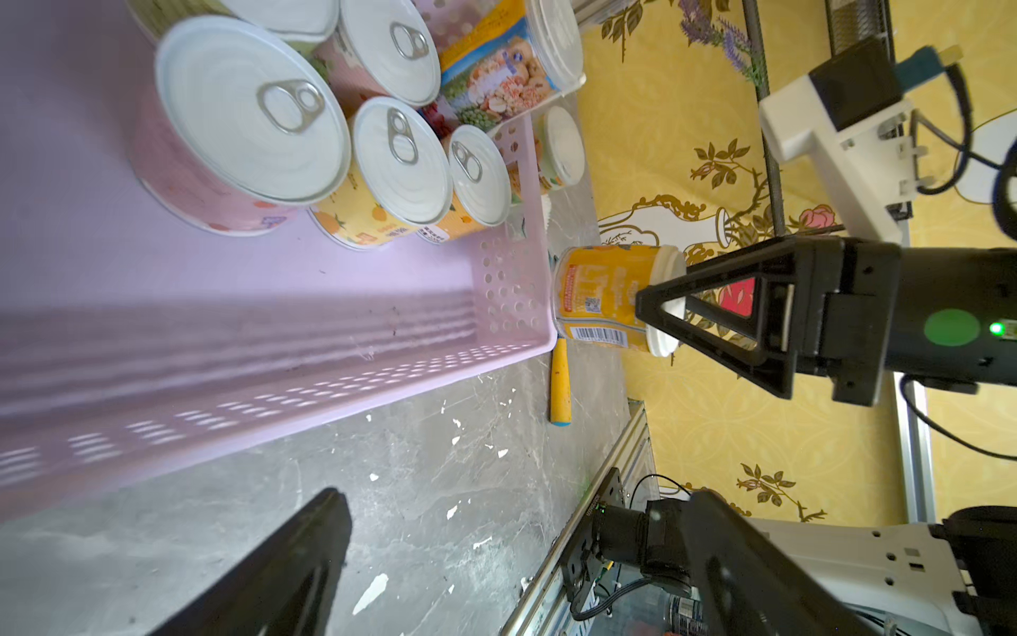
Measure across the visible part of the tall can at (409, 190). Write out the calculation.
True size ≈ 6.8 cm
Opposite edges: (351, 164), (449, 208)
Size in the image = sqrt((449 - 351)^2 + (208 - 164)^2) = 107 px
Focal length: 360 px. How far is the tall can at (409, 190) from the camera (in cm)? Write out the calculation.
Depth = focal length * true size / size in the image = 360 * 6.8 / 107 = 22.9 cm
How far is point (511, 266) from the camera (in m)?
0.329
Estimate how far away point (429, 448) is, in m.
0.288
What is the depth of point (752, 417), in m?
0.653
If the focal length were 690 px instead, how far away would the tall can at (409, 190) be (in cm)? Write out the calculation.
Depth = focal length * true size / size in the image = 690 * 6.8 / 107 = 43.9 cm
